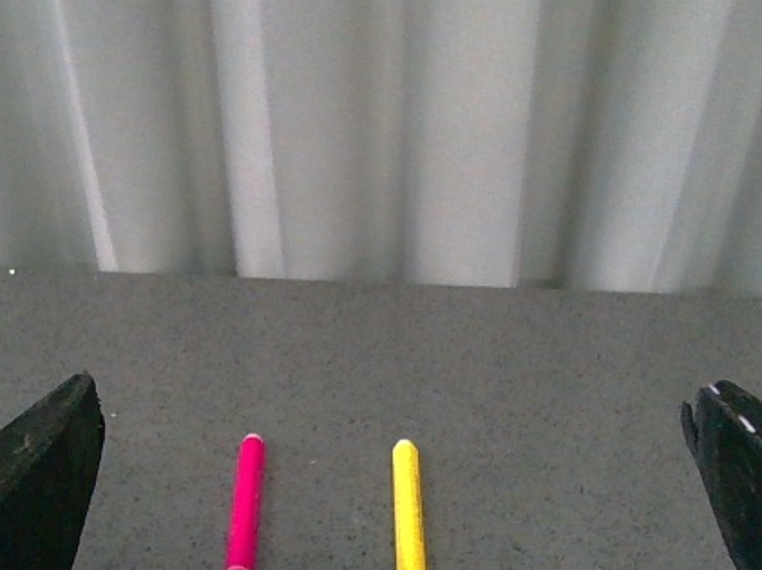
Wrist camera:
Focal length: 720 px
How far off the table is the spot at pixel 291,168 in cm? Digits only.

11.0

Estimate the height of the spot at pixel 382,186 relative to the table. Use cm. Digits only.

7.7

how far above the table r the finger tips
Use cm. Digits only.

28.5

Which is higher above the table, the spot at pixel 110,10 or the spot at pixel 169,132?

spot at pixel 110,10

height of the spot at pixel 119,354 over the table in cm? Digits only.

0.0

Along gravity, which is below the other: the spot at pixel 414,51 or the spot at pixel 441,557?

spot at pixel 441,557

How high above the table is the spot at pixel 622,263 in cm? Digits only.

2.3

